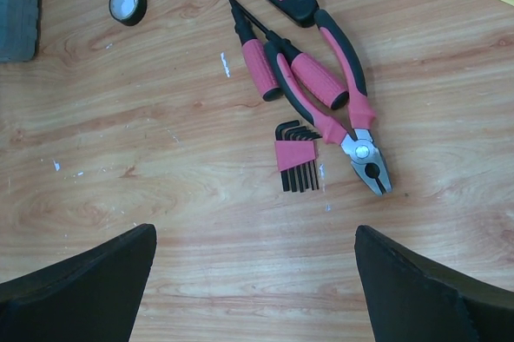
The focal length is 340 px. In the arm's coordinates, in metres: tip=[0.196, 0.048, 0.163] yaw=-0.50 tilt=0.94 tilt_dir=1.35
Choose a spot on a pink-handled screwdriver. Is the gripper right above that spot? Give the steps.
Pink-handled screwdriver: pixel (256, 61)
Where the gripper would land: (324, 215)
Gap right in the picture ~ -0.054 m
Gap up in the picture ~ 0.135 m
Picture right, in the arm's axes = (cos(yaw), sin(yaw)) = (cos(-0.50), sin(-0.50)) = (0.878, -0.479)
Picture up, in the arm's axes = (-sin(yaw), cos(yaw)) = (0.479, 0.878)
Move = gap right * picture right + gap up * picture up = -0.054 * (0.878, -0.479) + 0.135 * (0.479, 0.878) = (0.017, 0.144) m
New position = tip + move = (0.196, 0.048) + (0.017, 0.144) = (0.213, 0.192) m
Length of the move = sqrt(0.017**2 + 0.144**2) = 0.145 m
Lined up (within 0.02 m)? 0.145 >= 0.02, so no
